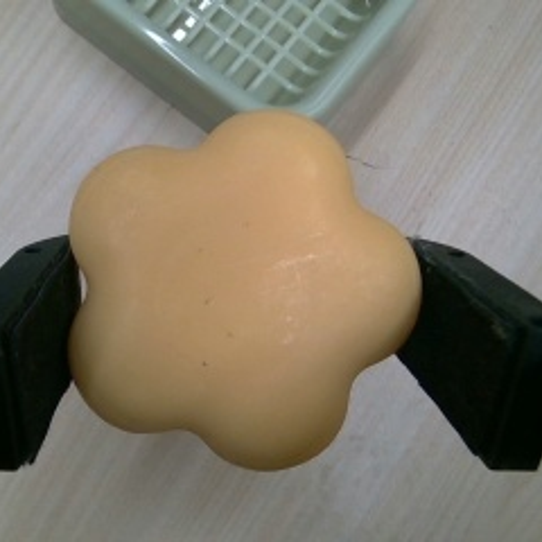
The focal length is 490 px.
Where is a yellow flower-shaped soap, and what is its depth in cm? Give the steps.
Pixel: (251, 278)
Endpoints: (245, 114), (245, 466)
Apparent size = 466 - 114 = 352 px
Real size: about 6.1 cm
Depth = focal length * real size / apparent size = 490 * 6.1 / 352 = 8.5 cm
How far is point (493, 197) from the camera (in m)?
0.184
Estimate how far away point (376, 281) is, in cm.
8.2
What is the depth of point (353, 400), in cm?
17.7
